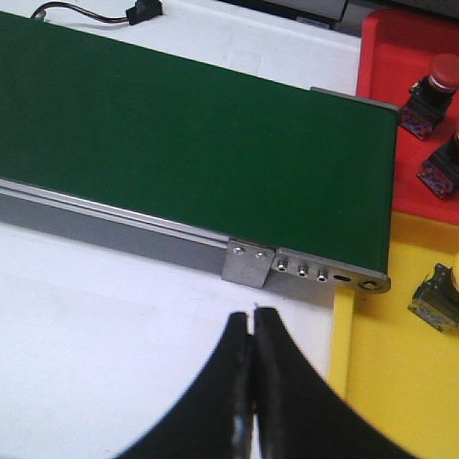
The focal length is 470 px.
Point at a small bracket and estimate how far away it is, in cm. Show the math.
Position in the image: (248, 262)
Endpoints: (225, 258), (269, 269)
Span in pixels = √((269 - 225)² + (269 - 258)²) = 45 px
Real span ≈ 3.3 cm
Distance from the camera = focal length × real span / span in pixels = 470 × 3.3 / 45 = 34.5 cm
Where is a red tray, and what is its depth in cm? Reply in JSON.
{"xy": [401, 40], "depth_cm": 52.4}
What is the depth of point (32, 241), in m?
0.374
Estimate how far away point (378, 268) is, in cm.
31.9
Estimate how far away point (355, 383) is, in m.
0.347
